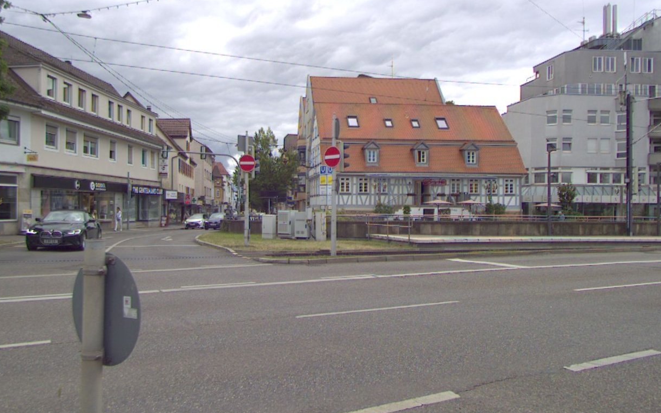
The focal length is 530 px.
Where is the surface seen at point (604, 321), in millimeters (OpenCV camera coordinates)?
(3500, 1421, 7220)

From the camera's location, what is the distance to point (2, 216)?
26.6m

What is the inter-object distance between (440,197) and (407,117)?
11931mm

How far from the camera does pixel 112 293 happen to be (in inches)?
332

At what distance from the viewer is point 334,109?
51.6 metres

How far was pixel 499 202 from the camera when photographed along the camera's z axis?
4670cm

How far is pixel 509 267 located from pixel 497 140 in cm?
4017

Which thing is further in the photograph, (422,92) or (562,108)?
(422,92)

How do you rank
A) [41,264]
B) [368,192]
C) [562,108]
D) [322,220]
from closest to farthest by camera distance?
1. [41,264]
2. [322,220]
3. [368,192]
4. [562,108]

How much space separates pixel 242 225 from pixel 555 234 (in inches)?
596

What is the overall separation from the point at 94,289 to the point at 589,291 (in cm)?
861

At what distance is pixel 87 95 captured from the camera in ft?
115

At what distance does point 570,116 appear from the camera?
59.1 meters

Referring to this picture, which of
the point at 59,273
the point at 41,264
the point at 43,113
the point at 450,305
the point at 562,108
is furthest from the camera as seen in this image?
the point at 562,108

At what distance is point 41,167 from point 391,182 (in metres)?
28.7

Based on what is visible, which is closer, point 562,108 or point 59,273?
point 59,273

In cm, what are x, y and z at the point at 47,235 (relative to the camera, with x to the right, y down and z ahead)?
(-941, 93, 1694)

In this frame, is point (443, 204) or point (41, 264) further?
point (443, 204)

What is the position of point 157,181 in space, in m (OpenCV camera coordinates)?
(-15.80, -2.21, 47.32)

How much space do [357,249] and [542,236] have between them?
417 inches

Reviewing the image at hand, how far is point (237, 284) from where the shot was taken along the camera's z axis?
376 inches

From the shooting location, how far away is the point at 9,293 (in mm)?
8166

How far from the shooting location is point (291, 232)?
2439 cm
